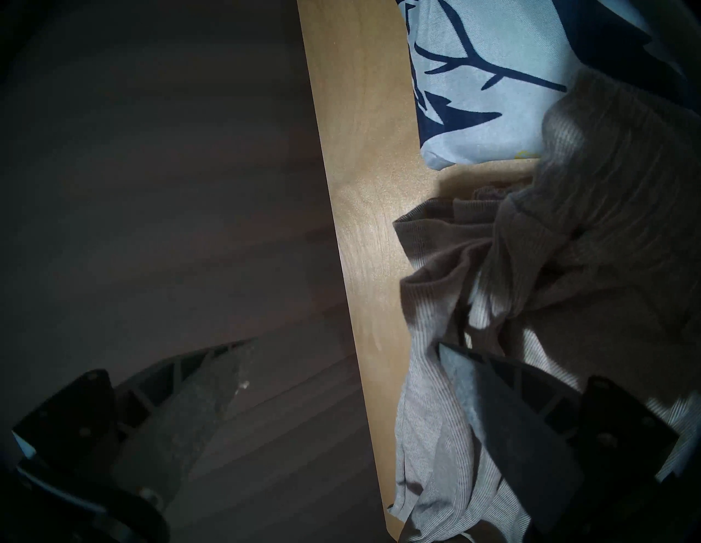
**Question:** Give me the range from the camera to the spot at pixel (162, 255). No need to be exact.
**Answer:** 59cm

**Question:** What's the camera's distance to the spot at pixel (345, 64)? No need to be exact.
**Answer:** 20cm

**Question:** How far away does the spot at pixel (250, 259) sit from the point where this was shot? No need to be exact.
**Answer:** 72cm

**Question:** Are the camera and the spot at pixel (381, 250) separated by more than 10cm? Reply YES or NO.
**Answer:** YES

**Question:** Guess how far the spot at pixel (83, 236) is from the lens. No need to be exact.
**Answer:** 48cm

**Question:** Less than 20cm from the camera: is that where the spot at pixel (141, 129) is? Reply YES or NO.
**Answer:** NO

